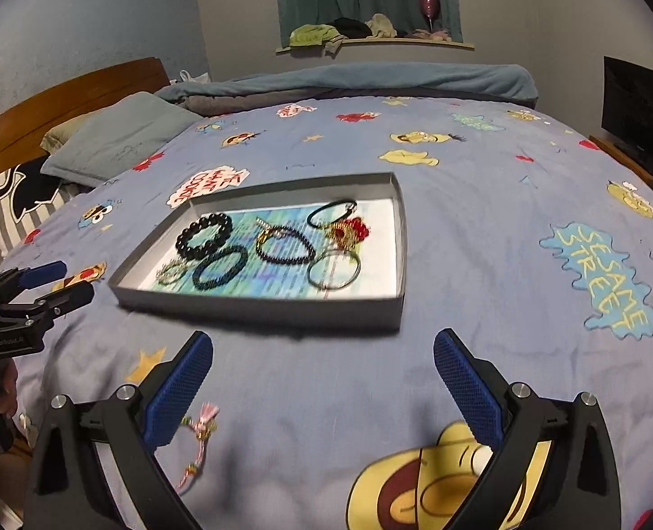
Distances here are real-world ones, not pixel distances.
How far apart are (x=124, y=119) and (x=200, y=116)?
0.389 metres

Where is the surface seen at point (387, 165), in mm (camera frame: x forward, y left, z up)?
(401, -95, 154)

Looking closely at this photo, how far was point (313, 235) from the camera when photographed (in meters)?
0.288

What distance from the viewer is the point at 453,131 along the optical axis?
1.713 ft

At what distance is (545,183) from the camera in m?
0.308

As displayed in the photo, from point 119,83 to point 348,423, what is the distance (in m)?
1.816

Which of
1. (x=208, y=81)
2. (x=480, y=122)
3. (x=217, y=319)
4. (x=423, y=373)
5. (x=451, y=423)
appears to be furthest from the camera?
(x=208, y=81)

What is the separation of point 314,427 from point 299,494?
0.044 m

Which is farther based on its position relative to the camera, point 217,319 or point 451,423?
point 217,319

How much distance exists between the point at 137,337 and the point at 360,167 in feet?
1.235

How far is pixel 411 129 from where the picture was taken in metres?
0.557

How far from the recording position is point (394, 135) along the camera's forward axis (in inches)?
20.69

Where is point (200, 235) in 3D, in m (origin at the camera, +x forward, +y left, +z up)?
(0.337, 0.165, 0.038)

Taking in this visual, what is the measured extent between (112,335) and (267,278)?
7.02 inches

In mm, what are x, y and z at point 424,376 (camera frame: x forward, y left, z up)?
(150, -59, -68)

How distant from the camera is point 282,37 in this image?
5.473 ft

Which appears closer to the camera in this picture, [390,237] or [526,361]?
[526,361]

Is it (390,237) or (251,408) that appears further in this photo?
(390,237)

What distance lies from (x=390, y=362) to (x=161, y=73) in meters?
2.080

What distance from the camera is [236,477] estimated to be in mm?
121

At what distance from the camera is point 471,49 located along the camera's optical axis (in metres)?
1.467

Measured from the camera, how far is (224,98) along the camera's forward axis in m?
1.058

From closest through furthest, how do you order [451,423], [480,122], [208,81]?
[451,423], [480,122], [208,81]
